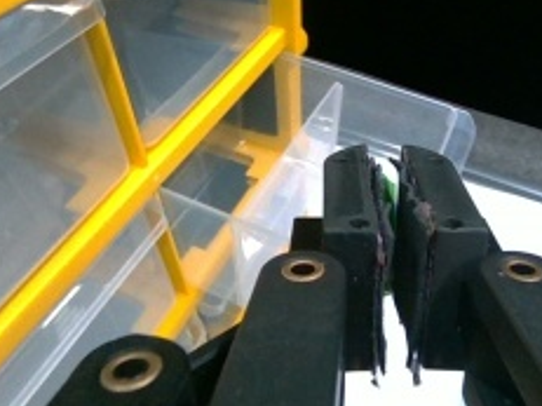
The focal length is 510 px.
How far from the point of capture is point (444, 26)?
121.2 cm

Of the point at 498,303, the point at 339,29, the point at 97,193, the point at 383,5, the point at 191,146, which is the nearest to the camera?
the point at 498,303

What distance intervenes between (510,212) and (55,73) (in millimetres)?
412

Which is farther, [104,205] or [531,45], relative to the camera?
[531,45]

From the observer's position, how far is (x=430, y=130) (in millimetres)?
276

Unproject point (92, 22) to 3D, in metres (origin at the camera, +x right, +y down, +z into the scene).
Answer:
(-0.051, -0.053, 0.153)

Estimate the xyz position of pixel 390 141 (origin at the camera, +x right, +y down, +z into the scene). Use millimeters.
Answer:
(71, -36, 295)

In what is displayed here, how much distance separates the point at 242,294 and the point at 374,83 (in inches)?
5.18

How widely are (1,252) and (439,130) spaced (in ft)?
0.69

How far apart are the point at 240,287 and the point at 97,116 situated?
0.362 feet

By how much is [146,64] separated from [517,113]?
1.32m

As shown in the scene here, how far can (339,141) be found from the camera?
31.8cm

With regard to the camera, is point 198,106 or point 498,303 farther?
point 198,106

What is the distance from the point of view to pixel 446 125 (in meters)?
0.26

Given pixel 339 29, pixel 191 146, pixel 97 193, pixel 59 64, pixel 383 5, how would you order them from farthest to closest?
pixel 339 29
pixel 383 5
pixel 191 146
pixel 97 193
pixel 59 64

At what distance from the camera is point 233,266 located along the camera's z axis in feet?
0.80

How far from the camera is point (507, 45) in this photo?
1.16 metres

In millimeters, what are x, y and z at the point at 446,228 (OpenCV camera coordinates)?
(27, 4, 75)

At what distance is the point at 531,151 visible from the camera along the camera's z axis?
132.0 cm

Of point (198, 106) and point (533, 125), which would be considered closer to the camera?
point (198, 106)

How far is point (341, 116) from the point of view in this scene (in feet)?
0.99

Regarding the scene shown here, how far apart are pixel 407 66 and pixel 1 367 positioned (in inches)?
52.78

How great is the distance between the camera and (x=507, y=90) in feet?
4.11
